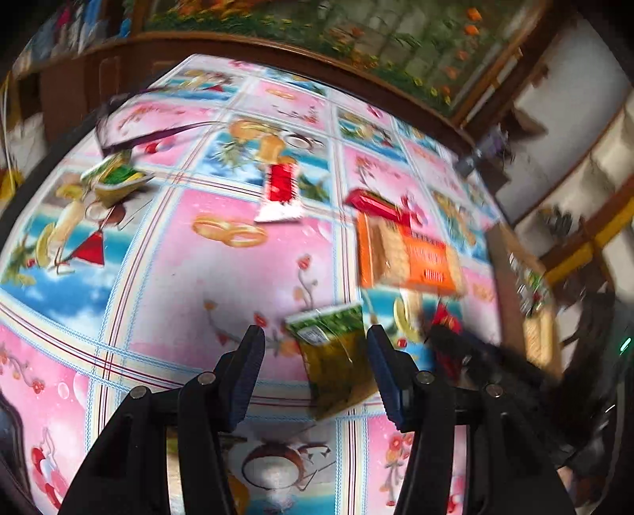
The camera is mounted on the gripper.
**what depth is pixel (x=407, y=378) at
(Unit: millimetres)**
About 74 mm from the camera.

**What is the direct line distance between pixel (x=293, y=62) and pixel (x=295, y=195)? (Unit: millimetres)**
My estimate is 1058 mm.

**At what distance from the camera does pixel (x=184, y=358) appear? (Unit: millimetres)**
About 111 mm from the camera.

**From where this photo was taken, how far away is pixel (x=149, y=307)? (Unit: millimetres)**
Its depth is about 115 mm.

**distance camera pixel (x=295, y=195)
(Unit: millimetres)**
It's about 176 mm away.

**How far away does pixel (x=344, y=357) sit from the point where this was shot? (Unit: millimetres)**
Roughly 123 mm.

